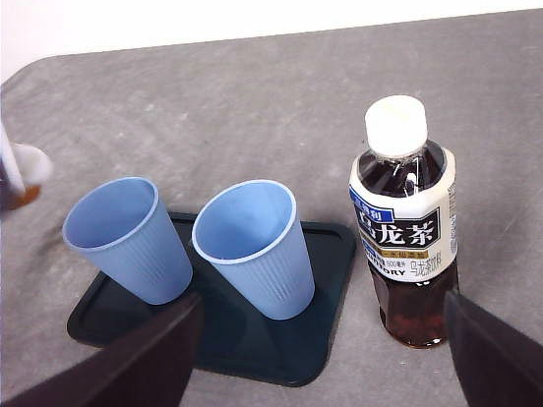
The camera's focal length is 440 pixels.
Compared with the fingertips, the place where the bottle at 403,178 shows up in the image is higher.
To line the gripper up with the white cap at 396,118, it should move 36 millimeters right and 31 millimeters up.
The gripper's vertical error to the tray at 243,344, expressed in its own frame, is 180 millimeters down.
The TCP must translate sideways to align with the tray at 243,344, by 68 millimeters left.
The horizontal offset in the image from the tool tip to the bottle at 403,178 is 42 millimeters right.
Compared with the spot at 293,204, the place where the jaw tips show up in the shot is lower.
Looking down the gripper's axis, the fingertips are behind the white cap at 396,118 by 117 millimeters.
